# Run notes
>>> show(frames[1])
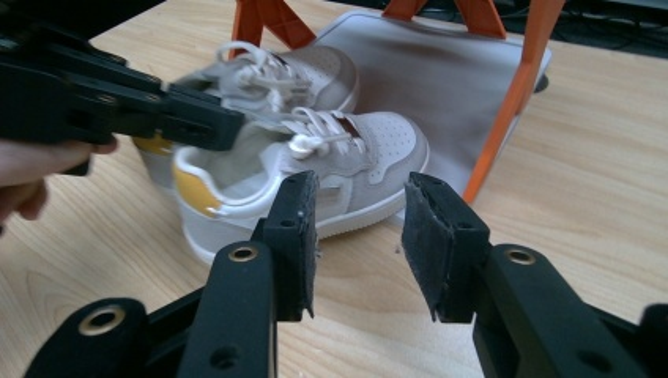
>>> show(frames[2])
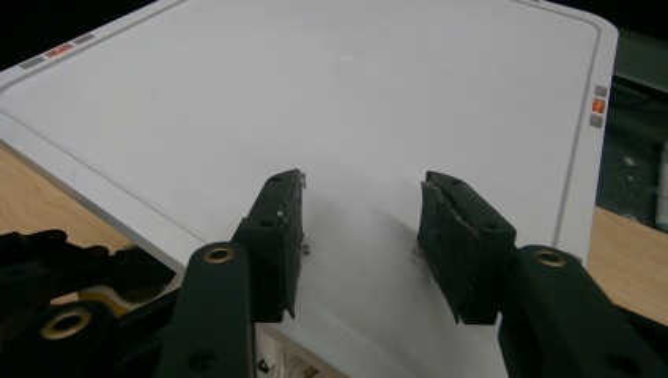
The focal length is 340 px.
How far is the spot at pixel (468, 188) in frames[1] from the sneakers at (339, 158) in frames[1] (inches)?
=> I get 3.7 inches.
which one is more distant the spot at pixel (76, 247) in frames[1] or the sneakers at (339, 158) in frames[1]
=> Probably the spot at pixel (76, 247) in frames[1].
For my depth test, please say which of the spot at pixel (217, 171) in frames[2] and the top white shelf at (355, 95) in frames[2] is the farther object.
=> Probably the top white shelf at (355, 95) in frames[2].
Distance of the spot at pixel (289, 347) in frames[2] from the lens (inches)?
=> It's about 3.6 inches away.
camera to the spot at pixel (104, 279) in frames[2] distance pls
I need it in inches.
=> Depth: 7.1 inches.
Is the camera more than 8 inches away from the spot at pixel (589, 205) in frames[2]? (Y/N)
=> N
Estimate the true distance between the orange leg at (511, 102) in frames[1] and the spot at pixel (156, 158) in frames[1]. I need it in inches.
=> The distance is about 8.1 inches.
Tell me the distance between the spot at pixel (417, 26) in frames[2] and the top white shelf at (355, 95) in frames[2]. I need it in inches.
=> The distance is about 3.1 inches.
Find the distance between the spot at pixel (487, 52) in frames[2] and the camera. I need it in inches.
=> About 7.5 inches from the camera.
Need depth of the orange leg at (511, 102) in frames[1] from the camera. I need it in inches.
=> The orange leg at (511, 102) in frames[1] sits about 8.0 inches away.
